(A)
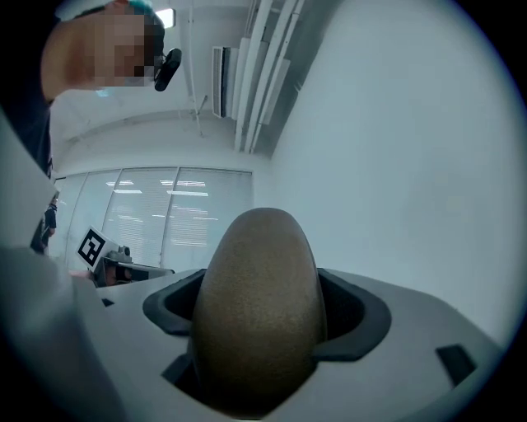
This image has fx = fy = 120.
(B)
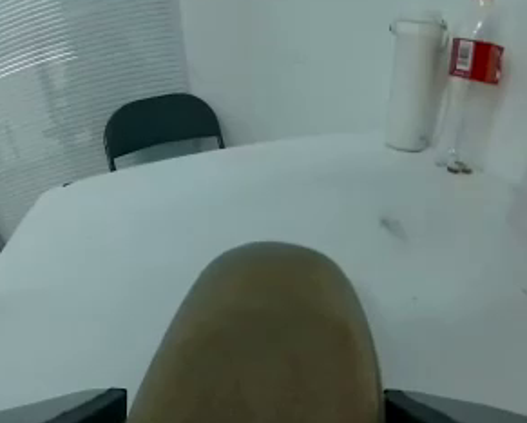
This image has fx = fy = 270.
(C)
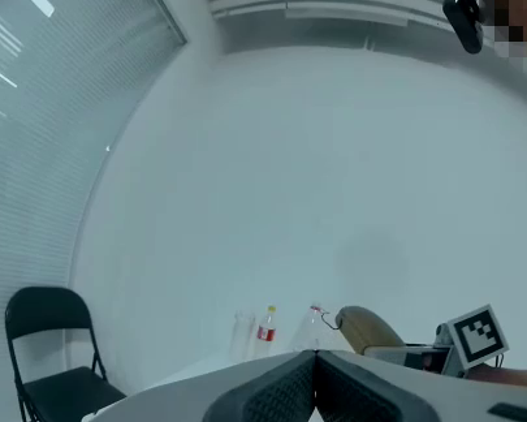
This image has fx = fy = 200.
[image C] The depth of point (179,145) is 46.9 inches.
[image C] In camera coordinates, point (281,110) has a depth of 41.3 inches.
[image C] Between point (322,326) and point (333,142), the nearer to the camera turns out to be point (322,326).
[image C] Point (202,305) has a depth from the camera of 30.5 inches.
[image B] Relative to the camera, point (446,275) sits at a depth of 7.0 inches.
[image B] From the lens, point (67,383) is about 4.6 inches away.
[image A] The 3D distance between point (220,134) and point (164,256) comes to 80.9 inches.
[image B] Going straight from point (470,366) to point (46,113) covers 52.9 inches.
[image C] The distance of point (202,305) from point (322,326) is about 19.8 inches.
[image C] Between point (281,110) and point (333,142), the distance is 14.4 inches.
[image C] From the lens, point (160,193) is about 42.7 inches away.
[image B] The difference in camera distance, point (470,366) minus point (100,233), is -5.1 inches.
